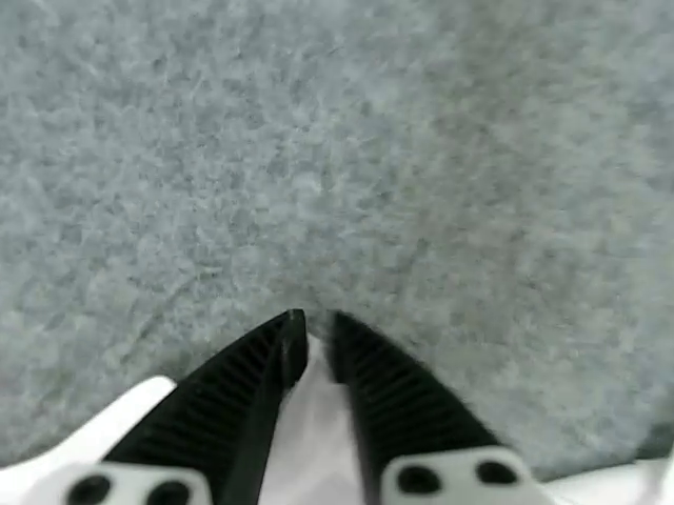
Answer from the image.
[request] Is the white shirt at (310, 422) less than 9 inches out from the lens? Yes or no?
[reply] yes
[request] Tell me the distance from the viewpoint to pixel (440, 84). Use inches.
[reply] It's roughly 5.4 inches from the lens.
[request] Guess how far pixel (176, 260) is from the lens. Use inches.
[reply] It's 5.0 inches away.
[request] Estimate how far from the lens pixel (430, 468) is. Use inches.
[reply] Around 3.0 inches.
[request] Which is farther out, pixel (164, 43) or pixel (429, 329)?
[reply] Pixel (429, 329), it's more distant.
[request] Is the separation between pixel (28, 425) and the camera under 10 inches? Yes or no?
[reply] yes
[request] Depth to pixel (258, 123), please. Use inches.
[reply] It's 4.9 inches away.
